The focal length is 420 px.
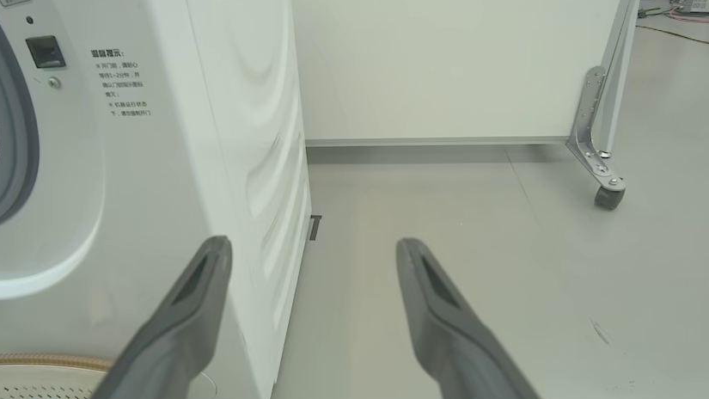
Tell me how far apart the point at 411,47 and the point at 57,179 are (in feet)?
2.361

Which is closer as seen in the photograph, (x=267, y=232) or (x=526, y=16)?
(x=267, y=232)

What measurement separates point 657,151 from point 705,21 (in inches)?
59.27

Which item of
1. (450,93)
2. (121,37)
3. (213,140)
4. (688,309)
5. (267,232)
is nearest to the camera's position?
(121,37)

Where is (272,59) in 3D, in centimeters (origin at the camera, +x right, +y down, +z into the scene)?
(-10.3, -17.5, 52.2)

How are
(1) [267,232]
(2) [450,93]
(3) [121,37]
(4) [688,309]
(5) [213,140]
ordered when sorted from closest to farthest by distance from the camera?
(3) [121,37] → (5) [213,140] → (1) [267,232] → (4) [688,309] → (2) [450,93]

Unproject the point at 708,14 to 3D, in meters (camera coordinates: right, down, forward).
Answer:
(1.672, -0.880, 2.186)

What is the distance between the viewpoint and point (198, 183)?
30.6cm

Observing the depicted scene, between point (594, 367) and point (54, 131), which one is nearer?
point (54, 131)

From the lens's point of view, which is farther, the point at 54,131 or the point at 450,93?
the point at 450,93

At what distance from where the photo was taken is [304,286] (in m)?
0.714

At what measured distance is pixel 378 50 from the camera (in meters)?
0.878

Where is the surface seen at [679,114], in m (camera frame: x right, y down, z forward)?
(0.870, -0.228, 1.246)

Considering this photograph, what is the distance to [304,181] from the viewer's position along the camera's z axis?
0.786 metres

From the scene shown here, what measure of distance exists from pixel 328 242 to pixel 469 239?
0.858ft

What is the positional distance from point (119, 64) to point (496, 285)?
644mm

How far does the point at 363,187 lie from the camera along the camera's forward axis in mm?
971

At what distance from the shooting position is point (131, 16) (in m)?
0.237

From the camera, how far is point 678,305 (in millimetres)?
686

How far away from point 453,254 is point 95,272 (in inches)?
23.26

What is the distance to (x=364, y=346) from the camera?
0.616 meters

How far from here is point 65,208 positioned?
336mm

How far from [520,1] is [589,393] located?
67.2cm
